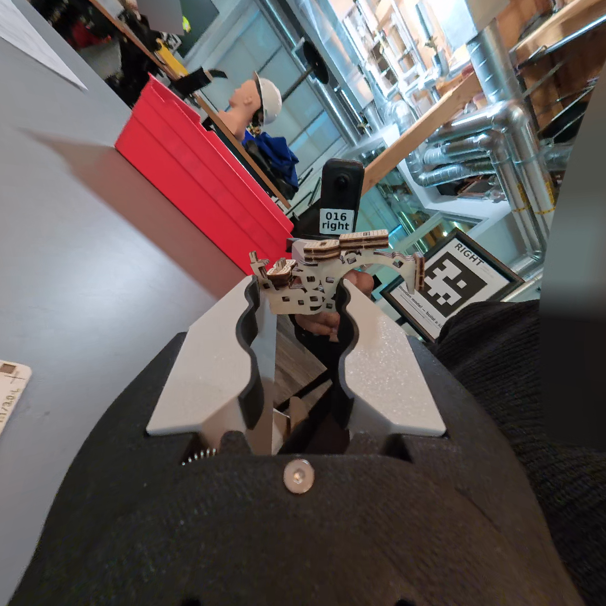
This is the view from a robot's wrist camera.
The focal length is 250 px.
Measured from the camera, pixel x=388, y=89 sits behind pixel x=200, y=366 by 366.6 cm.
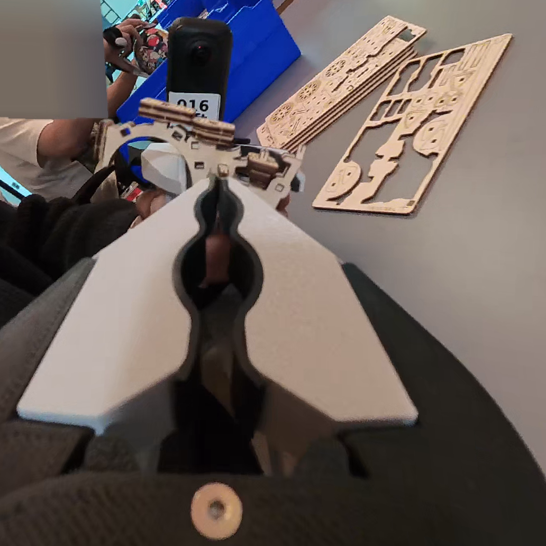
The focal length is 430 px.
Measured from the camera, pixel x=455, y=211 sits behind pixel x=369, y=435 by 18.9 cm.
